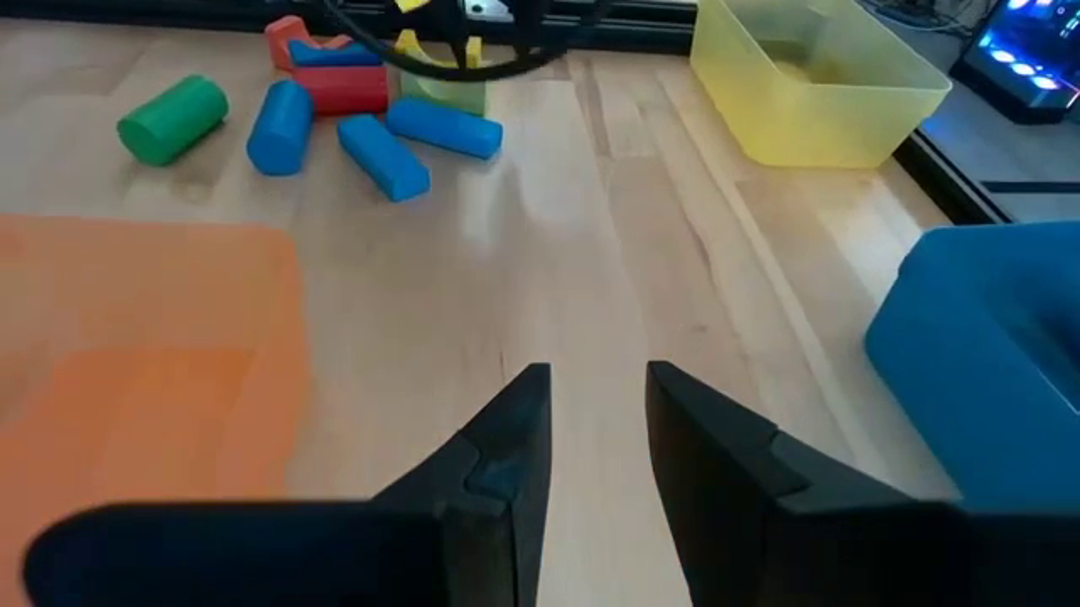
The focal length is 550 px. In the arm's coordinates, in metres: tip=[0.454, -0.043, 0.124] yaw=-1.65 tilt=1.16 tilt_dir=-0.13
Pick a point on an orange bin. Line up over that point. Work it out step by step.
Orange bin: pixel (156, 373)
Going straight down, the gripper lands at: (534, 596)
Gap right in the picture ≈ -0.168 m
Gap up in the picture ≈ 0.082 m
Picture right, in the arm's axes = (cos(yaw), sin(yaw)) = (cos(-1.65), sin(-1.65)) = (-0.079, -0.997)
Picture up, in the arm's axes = (-sin(yaw), cos(yaw)) = (0.997, -0.079)
Move = gap right * picture right + gap up * picture up = -0.168 * (-0.079, -0.997) + 0.082 * (0.997, -0.079) = (0.095, 0.161) m
Target = tip + move = (0.454, -0.043) + (0.095, 0.161) = (0.549, 0.118) m
Length of the move = sqrt(0.095^2 + 0.161^2) = 0.187 m
Lined up to begin with (within 0.02 m)? 0.187 >= 0.02, so no
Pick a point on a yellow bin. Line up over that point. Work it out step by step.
Yellow bin: pixel (822, 90)
Going straight down, the gripper lands at: (534, 596)
Gap right in the picture ≈ 0.175 m
Gap up in the picture ≈ 0.276 m
Picture right, in the arm's axes = (cos(yaw), sin(yaw)) = (cos(-1.65), sin(-1.65)) = (-0.079, -0.997)
Picture up, in the arm's axes = (-sin(yaw), cos(yaw)) = (0.997, -0.079)
Move = gap right * picture right + gap up * picture up = 0.175 * (-0.079, -0.997) + 0.276 * (0.997, -0.079) = (0.261, -0.196) m
Target = tip + move = (0.454, -0.043) + (0.261, -0.196) = (0.715, -0.239) m
Length of the move = sqrt(0.261^2 + (-0.196)^2) = 0.326 m
Lined up to begin with (within 0.02 m)? 0.326 >= 0.02, so no
